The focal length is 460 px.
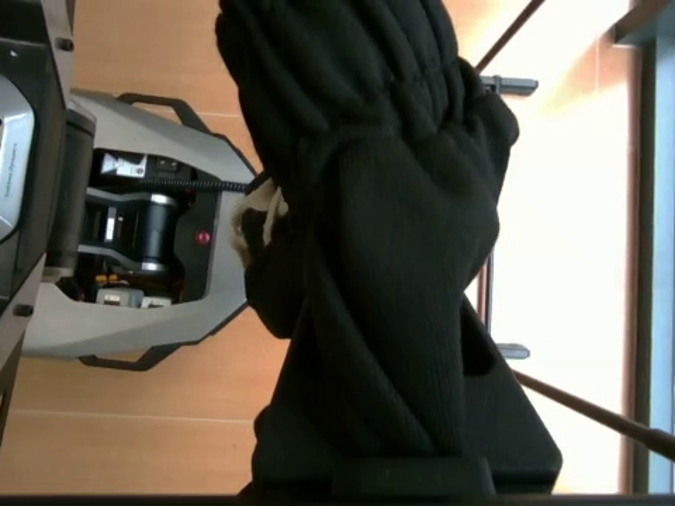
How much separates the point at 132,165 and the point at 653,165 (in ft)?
4.450

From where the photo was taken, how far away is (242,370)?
1209 millimetres

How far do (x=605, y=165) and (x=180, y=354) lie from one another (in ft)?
4.263

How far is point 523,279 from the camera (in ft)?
4.101

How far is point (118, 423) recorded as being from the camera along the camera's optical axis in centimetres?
117.2

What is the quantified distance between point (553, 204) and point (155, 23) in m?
1.219

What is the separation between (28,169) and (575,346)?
131.0cm

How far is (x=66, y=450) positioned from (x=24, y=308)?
1.013m

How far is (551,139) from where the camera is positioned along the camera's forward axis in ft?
4.205

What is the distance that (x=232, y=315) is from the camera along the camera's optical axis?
1018mm

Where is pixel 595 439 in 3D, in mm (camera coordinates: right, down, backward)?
(711, 514, -1229)

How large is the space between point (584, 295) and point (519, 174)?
1.260 feet

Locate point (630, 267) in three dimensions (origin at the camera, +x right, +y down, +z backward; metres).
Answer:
(0.834, 0.042, -1.271)

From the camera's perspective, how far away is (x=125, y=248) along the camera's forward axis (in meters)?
0.982

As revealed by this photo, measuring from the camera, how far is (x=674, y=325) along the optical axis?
121.2cm

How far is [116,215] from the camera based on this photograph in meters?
0.947

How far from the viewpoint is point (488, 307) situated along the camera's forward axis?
4.053 feet

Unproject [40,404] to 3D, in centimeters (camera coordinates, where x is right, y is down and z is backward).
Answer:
(-76.2, 38.7, -115.3)
